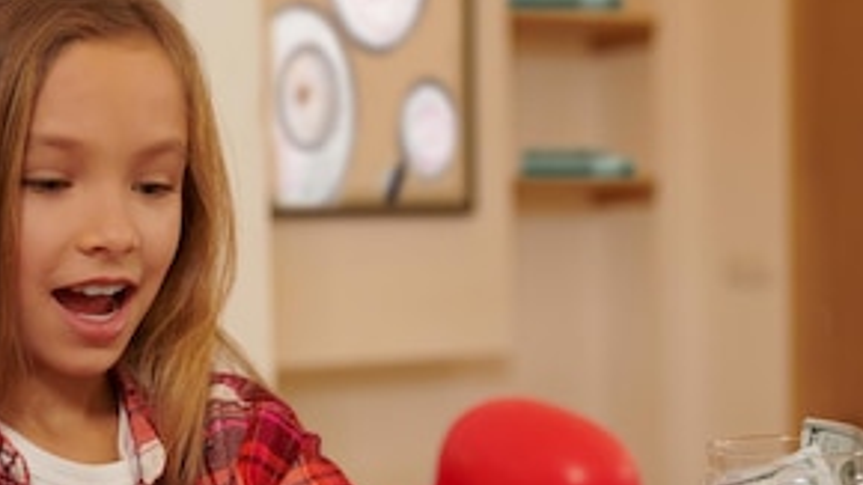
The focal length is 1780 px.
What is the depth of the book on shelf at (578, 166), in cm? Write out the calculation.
Edges: (518, 162), (635, 165)
Real span ≈ 30.7 cm
Apparent span = sqrt((635 - 518)^2 + (165 - 162)^2) = 117 px
Distance from the camera = focal length * real span / apparent span = 1780 * 30.7 / 117 = 467.1 cm
